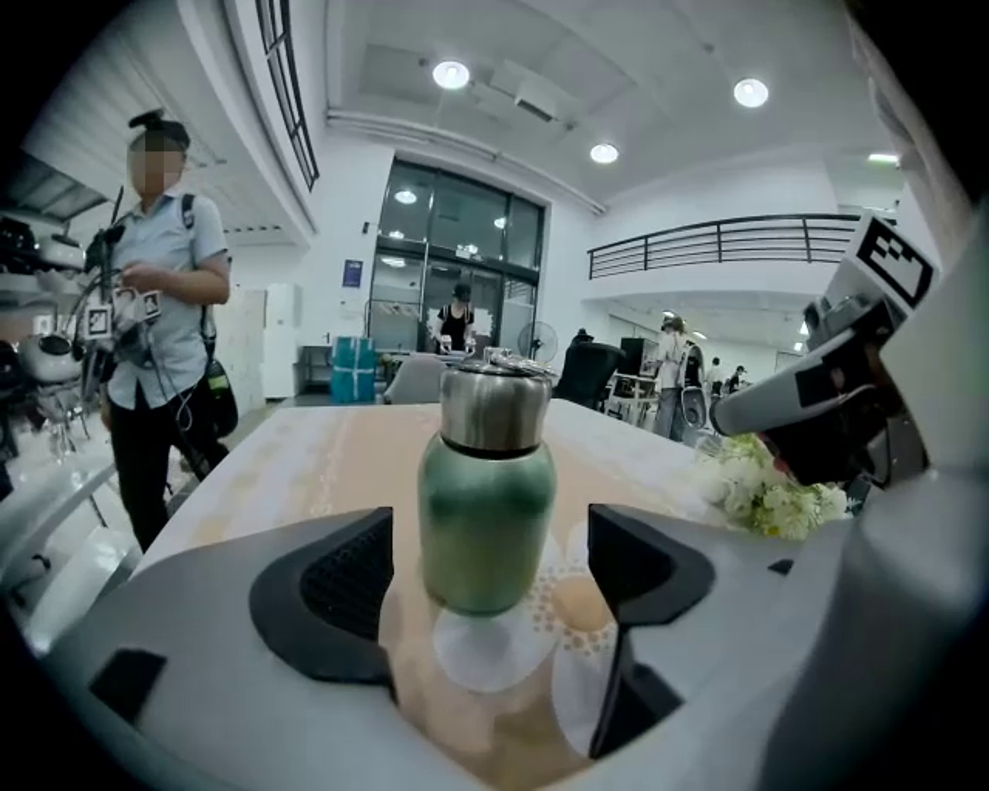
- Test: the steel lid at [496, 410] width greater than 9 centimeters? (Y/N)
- N
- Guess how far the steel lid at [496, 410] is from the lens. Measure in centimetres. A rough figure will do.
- approx. 9 centimeters
